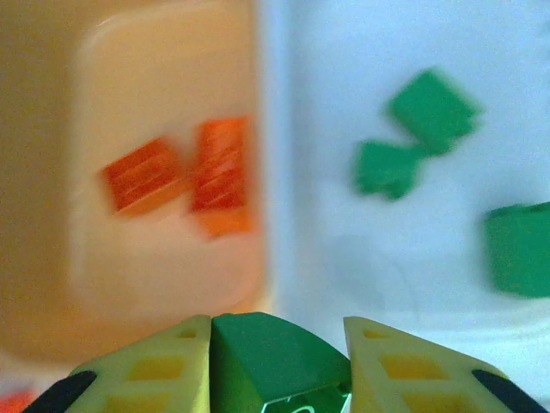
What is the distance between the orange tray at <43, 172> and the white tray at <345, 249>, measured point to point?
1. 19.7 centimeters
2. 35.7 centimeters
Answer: 1. 19.7 centimeters
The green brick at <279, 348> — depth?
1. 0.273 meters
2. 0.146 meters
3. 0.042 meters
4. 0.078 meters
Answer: 4. 0.078 meters
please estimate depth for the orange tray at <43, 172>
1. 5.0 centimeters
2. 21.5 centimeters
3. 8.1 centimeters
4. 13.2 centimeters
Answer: 2. 21.5 centimeters
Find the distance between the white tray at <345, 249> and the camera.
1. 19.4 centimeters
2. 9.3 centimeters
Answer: 1. 19.4 centimeters
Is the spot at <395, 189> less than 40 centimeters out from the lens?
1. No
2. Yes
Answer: 2. Yes
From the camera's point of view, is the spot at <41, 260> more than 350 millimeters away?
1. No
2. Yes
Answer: 1. No
